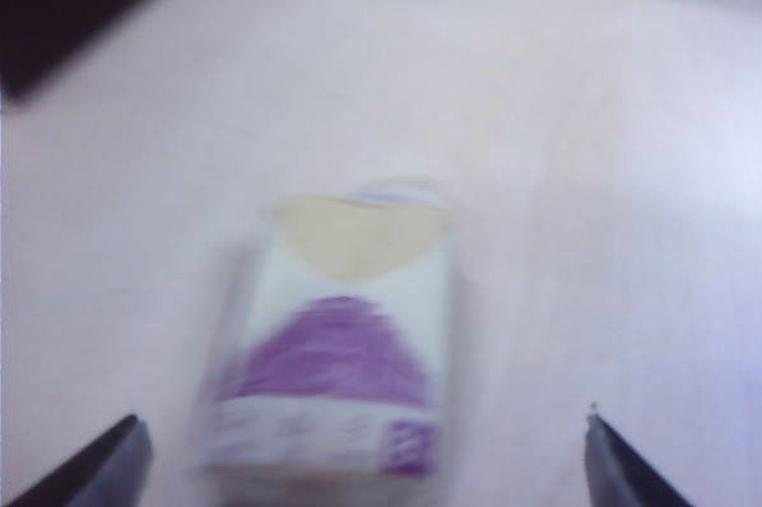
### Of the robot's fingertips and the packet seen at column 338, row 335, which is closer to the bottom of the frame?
The robot's fingertips

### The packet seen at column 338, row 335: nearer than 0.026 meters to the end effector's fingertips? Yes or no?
No

